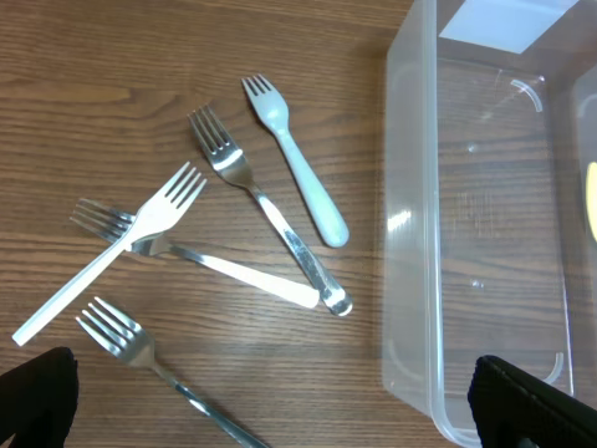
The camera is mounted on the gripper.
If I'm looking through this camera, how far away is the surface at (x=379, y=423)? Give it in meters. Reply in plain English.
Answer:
That's 0.296 meters.
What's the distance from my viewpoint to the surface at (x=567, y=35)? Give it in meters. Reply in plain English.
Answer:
The camera is 0.346 meters from the surface at (x=567, y=35).
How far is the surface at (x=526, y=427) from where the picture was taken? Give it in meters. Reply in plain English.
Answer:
I'd say 0.078 meters.
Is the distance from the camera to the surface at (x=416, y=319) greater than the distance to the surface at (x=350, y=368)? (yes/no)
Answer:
No
